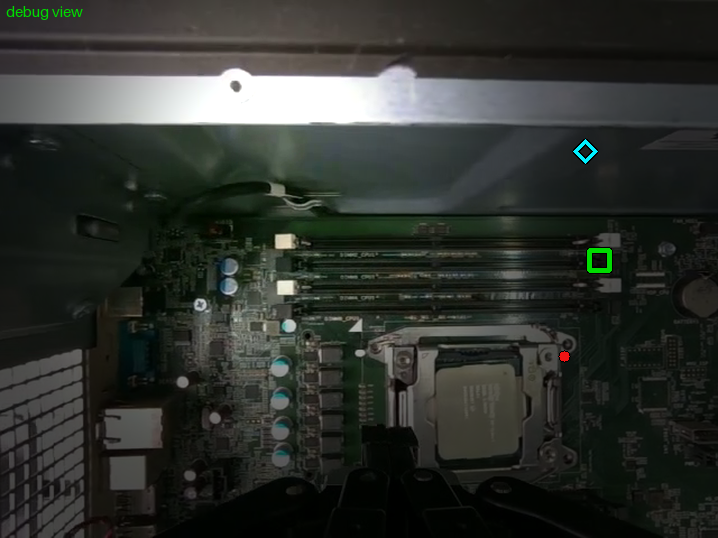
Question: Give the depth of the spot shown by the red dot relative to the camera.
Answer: 8.5in

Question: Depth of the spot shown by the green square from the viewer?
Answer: 8.1in

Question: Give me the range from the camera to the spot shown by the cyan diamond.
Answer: 4.6in

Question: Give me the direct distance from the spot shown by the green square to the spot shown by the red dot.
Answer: 2.0in

